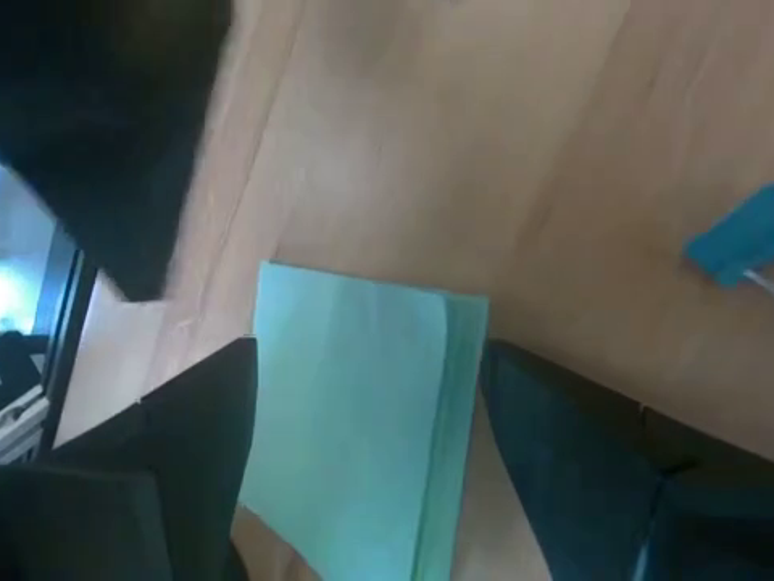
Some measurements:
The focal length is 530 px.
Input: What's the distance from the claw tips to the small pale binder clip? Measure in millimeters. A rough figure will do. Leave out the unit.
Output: 73
